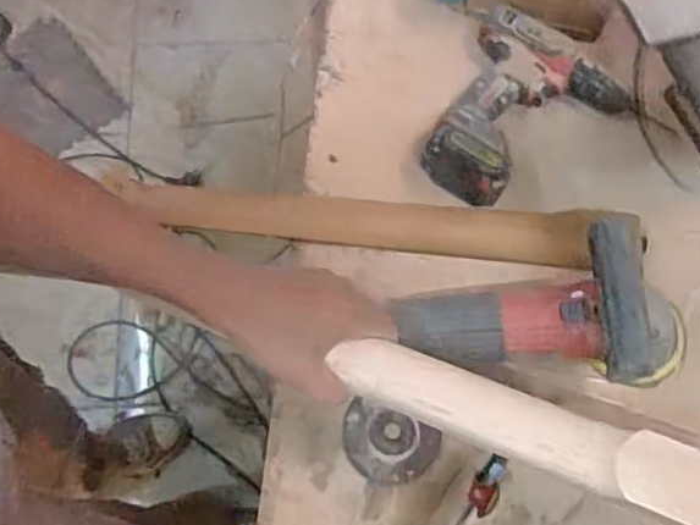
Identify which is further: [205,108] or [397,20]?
[205,108]

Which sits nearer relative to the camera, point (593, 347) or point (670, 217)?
point (593, 347)

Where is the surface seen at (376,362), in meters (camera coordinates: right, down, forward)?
(0.021, 0.073, 0.539)

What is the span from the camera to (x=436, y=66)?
2.560 ft

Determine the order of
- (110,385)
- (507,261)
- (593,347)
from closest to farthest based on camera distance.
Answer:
(593,347)
(507,261)
(110,385)

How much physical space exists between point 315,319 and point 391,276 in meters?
0.228

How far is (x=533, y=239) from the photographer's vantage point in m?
0.695

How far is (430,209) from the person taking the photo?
702mm

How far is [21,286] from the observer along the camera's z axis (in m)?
1.371

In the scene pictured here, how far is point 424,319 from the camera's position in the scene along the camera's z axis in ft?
2.072

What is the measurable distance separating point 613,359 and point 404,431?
0.207 m

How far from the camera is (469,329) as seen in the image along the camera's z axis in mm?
623

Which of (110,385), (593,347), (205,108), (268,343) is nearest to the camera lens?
(268,343)

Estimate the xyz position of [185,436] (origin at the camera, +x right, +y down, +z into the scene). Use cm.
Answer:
(-29.4, 31.0, 132.8)

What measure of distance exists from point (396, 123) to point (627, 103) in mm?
247

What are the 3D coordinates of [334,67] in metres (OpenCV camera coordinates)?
(-0.016, -0.216, 0.780)

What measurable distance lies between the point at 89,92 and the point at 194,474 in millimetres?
818

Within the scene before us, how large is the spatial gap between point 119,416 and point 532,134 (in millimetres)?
939

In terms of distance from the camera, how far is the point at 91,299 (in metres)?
1.389

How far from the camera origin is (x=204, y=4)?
1.616m

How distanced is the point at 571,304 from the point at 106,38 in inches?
54.17

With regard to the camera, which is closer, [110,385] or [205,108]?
[110,385]

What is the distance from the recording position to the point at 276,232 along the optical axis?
0.705 m
